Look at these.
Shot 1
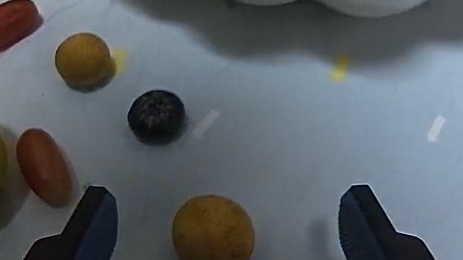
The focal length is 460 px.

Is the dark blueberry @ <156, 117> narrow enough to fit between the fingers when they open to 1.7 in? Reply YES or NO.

YES

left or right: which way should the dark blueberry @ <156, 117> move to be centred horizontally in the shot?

Right

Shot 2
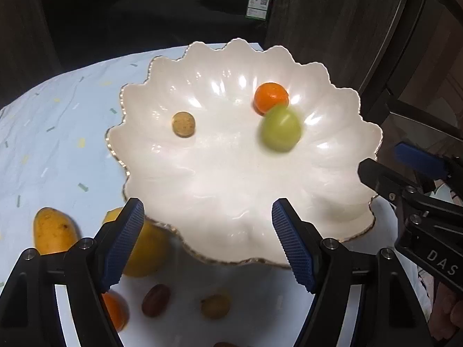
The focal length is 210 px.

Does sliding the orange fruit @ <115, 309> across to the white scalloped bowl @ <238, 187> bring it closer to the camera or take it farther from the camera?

Farther

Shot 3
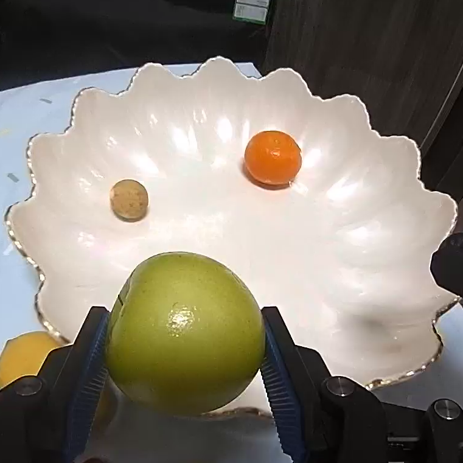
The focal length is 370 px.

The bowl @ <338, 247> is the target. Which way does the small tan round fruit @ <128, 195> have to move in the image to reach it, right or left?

Right

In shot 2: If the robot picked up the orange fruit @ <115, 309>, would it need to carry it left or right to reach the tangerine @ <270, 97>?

Right

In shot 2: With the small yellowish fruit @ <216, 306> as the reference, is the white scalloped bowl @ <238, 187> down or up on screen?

Up

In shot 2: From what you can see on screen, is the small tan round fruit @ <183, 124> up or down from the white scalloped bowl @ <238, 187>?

Up

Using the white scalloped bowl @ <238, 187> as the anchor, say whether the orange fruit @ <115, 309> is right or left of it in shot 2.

Left

